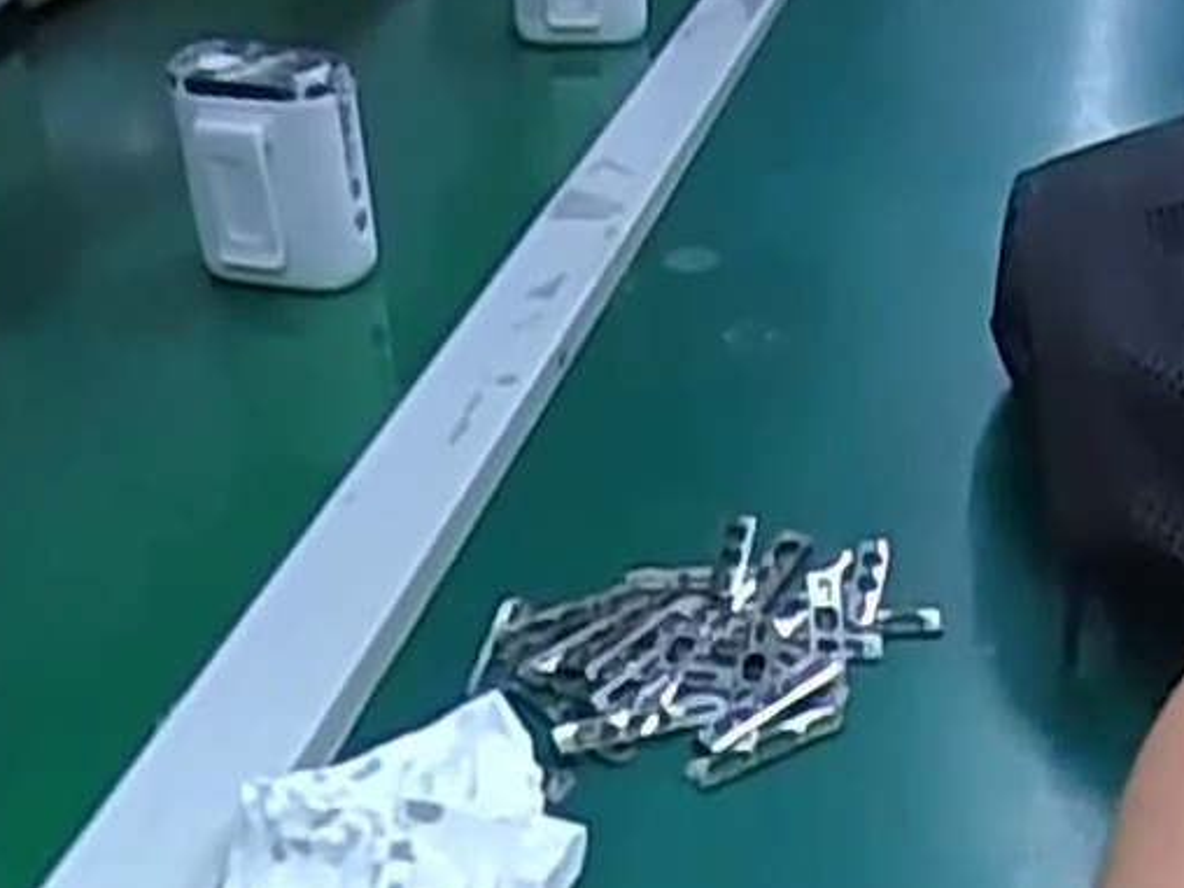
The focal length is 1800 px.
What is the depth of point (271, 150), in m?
0.655
